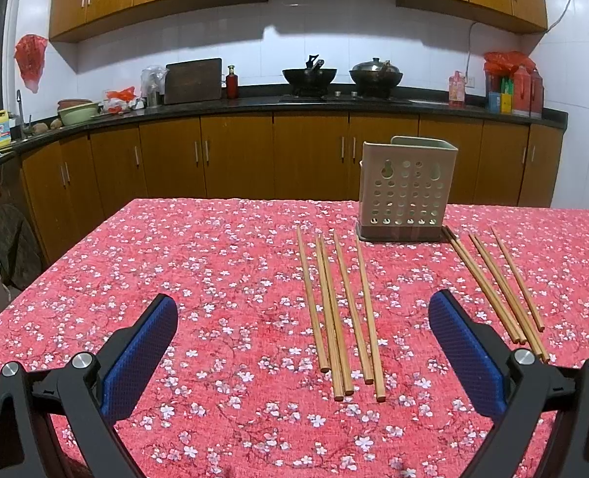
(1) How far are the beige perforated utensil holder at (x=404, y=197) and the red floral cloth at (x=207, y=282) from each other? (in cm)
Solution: The beige perforated utensil holder at (x=404, y=197) and the red floral cloth at (x=207, y=282) are 28.1 centimetres apart.
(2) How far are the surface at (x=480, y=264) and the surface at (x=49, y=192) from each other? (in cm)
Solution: The surface at (x=480, y=264) and the surface at (x=49, y=192) are 173.1 centimetres apart.
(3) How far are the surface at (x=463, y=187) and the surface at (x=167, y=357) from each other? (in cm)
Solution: The surface at (x=463, y=187) and the surface at (x=167, y=357) are 175.8 centimetres apart.
